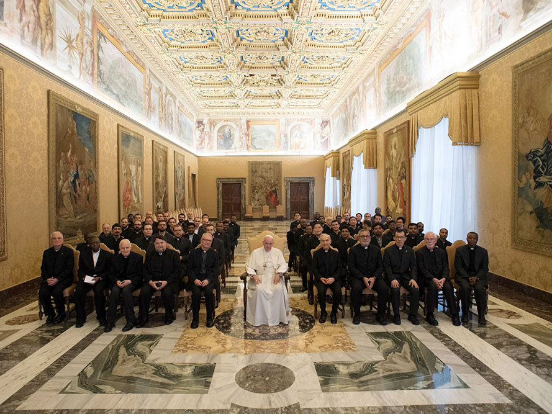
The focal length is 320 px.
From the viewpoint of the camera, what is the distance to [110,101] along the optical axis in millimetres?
10500

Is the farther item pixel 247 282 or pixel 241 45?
pixel 241 45

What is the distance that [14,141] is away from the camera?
6.17 m

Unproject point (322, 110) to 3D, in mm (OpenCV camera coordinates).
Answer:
(3333, -6934, 23272)

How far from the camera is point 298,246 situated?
8.24 m

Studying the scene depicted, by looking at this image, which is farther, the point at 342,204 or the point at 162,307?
the point at 342,204

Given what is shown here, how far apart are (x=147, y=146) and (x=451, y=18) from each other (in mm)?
11677

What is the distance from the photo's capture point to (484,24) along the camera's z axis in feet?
23.9

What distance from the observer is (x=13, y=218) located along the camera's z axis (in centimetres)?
617

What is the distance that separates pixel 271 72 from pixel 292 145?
8.95 meters

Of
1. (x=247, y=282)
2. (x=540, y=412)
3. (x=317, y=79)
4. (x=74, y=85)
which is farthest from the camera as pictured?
(x=317, y=79)

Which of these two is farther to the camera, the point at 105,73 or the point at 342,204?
the point at 342,204

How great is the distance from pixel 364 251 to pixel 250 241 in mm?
2667

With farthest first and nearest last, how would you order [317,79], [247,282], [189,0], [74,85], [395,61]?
1. [317,79]
2. [395,61]
3. [189,0]
4. [74,85]
5. [247,282]

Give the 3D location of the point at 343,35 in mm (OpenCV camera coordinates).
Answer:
(2534, -6470, 12171)

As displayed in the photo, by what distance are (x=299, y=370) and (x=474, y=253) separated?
382cm

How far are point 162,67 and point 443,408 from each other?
1574 cm

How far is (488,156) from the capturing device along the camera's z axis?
713 cm

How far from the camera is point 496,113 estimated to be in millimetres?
6909

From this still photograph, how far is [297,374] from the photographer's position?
3757 millimetres

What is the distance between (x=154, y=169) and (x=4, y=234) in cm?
897

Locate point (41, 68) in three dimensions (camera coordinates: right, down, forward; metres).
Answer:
(-5.19, -3.06, 6.94)

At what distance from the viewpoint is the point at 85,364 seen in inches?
154
